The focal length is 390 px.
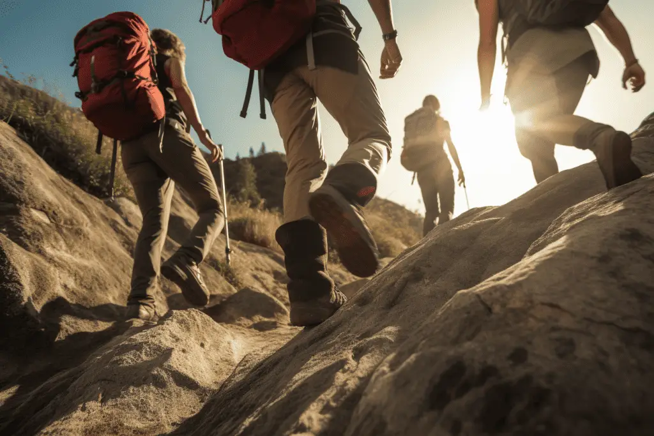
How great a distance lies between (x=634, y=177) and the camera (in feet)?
4.37

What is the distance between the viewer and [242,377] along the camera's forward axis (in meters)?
1.68

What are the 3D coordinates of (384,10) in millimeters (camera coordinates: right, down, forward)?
(302, -1086, 2041)

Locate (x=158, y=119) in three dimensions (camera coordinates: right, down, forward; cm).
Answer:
(-129, -76, 299)

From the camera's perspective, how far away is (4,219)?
2.72 meters

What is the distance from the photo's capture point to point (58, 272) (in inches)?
109

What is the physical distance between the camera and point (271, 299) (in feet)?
11.9

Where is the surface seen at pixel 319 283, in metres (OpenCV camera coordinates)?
(-0.04, 0.30, 1.76)

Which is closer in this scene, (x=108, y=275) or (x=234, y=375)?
(x=234, y=375)

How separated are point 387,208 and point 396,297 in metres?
18.5

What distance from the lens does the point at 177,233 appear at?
594cm

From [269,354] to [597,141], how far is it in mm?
1694

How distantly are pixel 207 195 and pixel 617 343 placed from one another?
300 cm

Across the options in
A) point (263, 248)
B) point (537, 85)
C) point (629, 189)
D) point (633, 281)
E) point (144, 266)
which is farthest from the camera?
point (263, 248)

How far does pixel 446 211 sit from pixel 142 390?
4.53 meters

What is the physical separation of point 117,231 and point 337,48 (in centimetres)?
345

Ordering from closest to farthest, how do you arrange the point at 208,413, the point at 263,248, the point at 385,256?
the point at 208,413, the point at 263,248, the point at 385,256

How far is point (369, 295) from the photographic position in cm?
177

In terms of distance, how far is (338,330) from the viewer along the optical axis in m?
1.46

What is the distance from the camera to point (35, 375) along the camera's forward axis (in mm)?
2059

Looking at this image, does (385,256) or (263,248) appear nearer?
(263,248)

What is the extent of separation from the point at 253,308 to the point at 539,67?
9.05ft

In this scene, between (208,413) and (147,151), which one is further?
(147,151)
